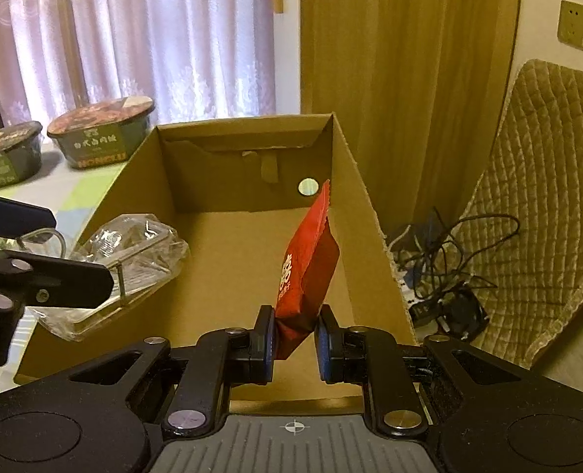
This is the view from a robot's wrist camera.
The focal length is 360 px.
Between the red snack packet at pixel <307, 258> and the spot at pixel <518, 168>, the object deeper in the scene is the spot at pixel <518, 168>.
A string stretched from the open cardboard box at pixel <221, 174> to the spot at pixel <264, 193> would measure 60 mm.
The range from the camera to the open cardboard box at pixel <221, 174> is 447 mm.
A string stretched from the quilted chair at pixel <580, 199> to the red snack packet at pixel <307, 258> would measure 616 mm.
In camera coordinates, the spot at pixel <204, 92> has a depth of 1505 mm.
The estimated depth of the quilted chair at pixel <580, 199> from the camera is 485 mm.
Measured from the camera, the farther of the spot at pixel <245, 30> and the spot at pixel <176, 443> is the spot at pixel <245, 30>.
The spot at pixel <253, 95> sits 1538 mm from the camera.
